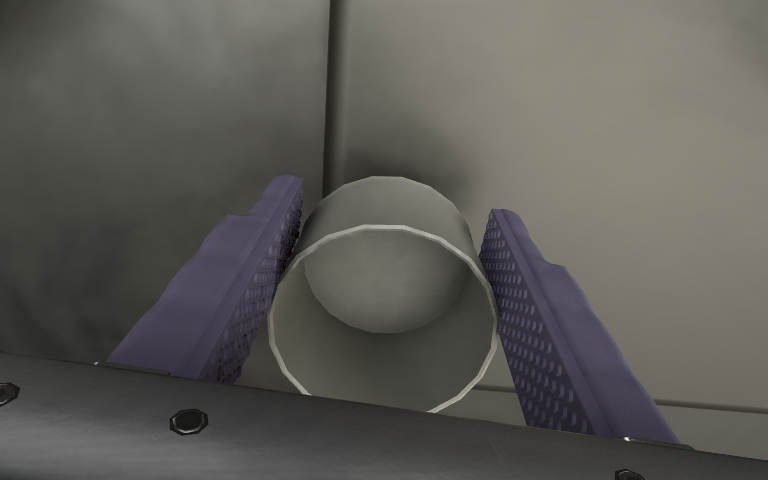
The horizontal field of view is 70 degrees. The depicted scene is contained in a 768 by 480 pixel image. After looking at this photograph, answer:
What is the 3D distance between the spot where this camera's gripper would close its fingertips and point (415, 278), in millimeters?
25

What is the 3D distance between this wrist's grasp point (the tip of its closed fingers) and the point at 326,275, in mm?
34

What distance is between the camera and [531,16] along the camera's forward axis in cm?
21.9

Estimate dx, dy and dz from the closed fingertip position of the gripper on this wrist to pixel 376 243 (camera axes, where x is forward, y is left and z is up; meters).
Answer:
(0.002, 0.006, -0.008)

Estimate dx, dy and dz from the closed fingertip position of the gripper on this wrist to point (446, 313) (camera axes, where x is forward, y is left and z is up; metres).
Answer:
(0.010, -0.021, -0.036)

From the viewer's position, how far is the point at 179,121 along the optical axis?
0.867 ft

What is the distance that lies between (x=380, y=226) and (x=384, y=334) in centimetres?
8.2

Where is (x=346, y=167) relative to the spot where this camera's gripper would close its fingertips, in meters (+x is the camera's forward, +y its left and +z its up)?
(0.038, 0.020, 0.026)

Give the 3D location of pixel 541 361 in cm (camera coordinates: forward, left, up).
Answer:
(12.7, -3.7, -2.8)

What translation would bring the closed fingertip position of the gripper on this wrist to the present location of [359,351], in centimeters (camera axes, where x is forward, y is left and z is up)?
(0.4, 1.3, -5.0)

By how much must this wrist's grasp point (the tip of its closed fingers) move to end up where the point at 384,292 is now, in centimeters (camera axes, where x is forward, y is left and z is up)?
(1.0, 0.3, -2.8)

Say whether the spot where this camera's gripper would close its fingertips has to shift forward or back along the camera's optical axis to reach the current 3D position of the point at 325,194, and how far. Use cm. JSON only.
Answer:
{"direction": "forward", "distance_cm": 4.7}

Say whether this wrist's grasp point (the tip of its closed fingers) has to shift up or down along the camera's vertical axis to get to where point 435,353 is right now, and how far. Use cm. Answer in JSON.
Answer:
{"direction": "down", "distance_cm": 4.9}

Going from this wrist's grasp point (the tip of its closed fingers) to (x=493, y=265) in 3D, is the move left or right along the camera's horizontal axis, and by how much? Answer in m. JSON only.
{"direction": "right", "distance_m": 0.034}

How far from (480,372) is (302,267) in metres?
0.08

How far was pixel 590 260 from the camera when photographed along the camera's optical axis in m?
0.26

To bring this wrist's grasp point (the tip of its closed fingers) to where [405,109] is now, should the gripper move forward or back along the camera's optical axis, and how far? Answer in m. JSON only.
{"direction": "forward", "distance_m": 0.027}

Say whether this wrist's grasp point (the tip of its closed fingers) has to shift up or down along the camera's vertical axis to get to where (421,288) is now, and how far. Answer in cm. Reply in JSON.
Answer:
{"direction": "down", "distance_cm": 2.6}

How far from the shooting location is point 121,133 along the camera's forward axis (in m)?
0.27

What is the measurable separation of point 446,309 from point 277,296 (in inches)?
3.18
